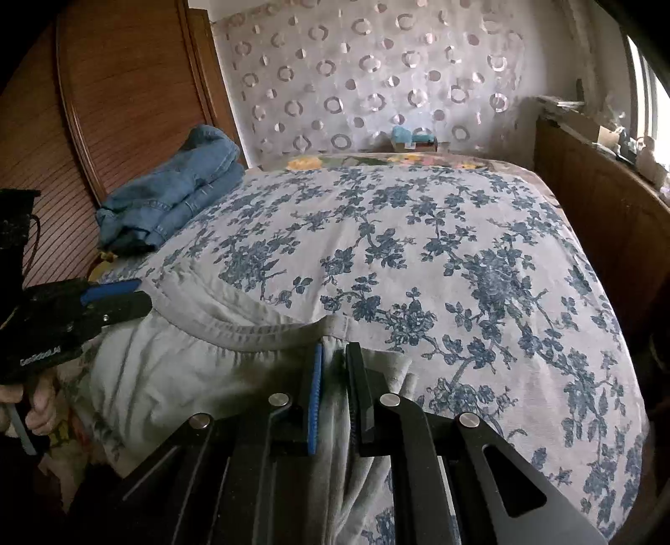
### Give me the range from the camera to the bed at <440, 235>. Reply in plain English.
The bed at <440, 235> appears at a camera distance of 25.3cm.

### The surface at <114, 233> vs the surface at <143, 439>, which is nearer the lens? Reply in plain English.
Between the surface at <114, 233> and the surface at <143, 439>, the one more in the foreground is the surface at <143, 439>.

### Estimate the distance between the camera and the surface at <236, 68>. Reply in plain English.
Seen from the camera, the surface at <236, 68> lies at a depth of 156.6cm.

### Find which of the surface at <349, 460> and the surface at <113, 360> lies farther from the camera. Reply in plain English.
Ranking the surface at <349, 460> and the surface at <113, 360> by depth, the farther comes out as the surface at <113, 360>.

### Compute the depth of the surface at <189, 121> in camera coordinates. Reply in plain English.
From where the picture was taken, the surface at <189, 121> is about 92.9cm away.

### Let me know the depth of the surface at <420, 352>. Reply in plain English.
The range from the camera to the surface at <420, 352> is 16.7cm.

